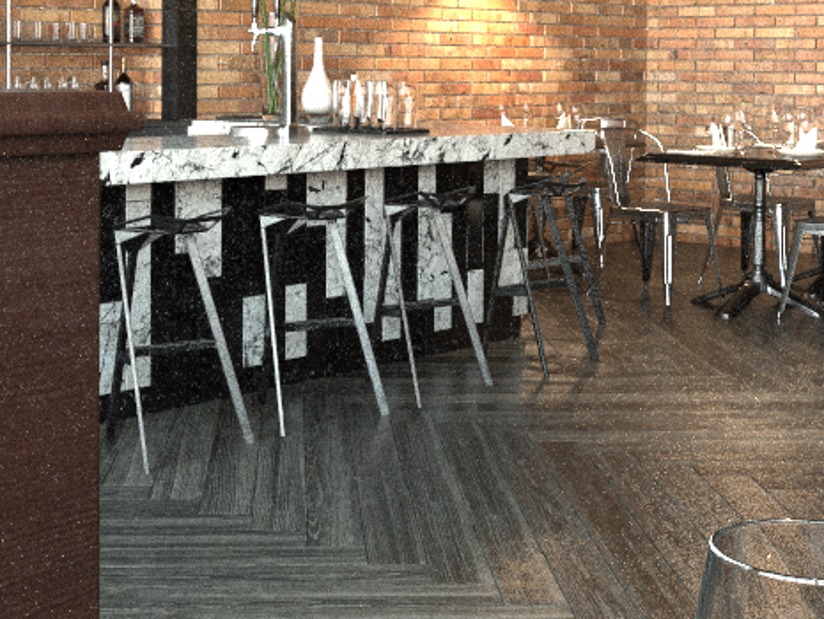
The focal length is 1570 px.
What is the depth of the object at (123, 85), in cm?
758.8
